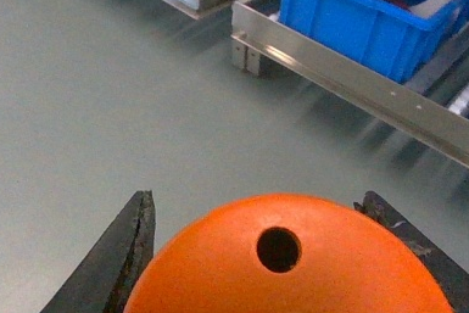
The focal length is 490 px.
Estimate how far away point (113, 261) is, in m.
0.075
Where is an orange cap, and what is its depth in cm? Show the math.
Location: (284, 288)
Edge pixels: (135, 288), (439, 288)
Size in the image = 439 − 135 = 304 px
True size ≈ 4.0 cm
Depth = focal length × true size / size in the image = 490 × 4.0 / 304 = 6.4 cm
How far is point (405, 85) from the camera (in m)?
1.017
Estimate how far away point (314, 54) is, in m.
1.134
